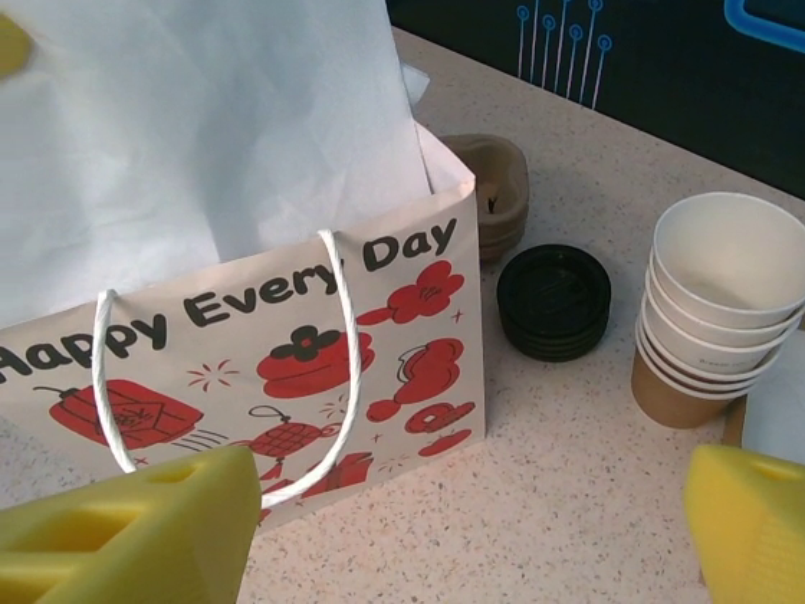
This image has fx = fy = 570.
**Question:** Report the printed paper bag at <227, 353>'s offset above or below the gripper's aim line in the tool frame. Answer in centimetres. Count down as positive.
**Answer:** 6.8

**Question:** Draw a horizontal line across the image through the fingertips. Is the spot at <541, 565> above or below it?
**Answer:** below

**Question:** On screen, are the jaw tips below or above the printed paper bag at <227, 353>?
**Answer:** below

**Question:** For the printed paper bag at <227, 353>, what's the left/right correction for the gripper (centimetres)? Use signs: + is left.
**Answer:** 10.2

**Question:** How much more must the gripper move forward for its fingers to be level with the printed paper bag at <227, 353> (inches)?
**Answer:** 5.1

